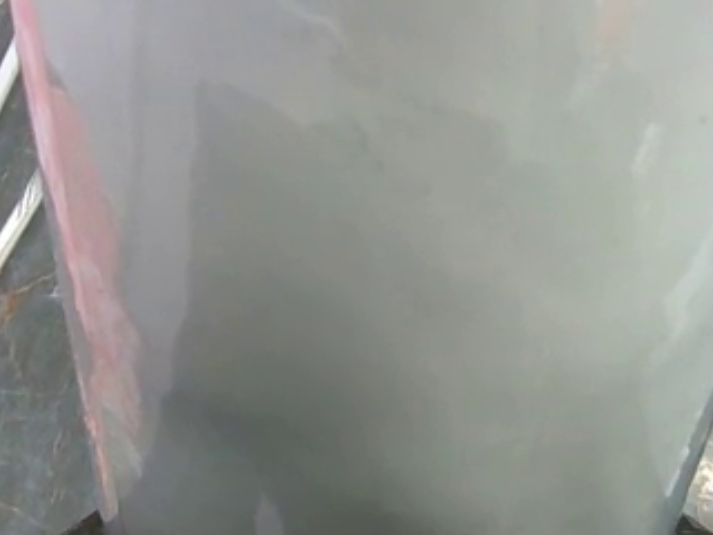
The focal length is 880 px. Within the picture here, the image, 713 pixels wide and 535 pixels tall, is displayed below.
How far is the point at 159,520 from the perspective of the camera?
3.20 inches

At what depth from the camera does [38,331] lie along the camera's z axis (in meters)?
0.33

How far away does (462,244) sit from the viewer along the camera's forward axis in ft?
0.20

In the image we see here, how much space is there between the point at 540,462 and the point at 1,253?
0.30 m

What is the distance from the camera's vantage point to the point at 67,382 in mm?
328

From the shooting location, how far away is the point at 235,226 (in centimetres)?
6.2

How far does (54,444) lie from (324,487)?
0.909 feet

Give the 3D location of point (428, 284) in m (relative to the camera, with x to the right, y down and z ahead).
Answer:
(0.005, 0.001, 0.062)

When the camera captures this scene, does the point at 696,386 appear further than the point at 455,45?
Yes

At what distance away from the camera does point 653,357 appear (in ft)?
0.23

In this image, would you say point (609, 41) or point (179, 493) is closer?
point (609, 41)

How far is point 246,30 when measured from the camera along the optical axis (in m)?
0.06

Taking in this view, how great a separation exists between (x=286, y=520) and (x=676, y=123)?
0.144ft

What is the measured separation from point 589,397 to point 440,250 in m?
0.02

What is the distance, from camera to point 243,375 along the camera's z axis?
68mm

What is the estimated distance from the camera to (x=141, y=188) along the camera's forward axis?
6.4cm

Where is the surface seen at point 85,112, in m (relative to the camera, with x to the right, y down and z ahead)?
(-0.019, -0.011, 0.065)

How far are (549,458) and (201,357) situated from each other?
0.096 feet

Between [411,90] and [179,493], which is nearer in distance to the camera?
[411,90]

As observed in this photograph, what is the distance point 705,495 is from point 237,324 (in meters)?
0.29

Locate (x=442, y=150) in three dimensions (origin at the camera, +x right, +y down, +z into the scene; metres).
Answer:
(0.006, -0.007, 0.058)
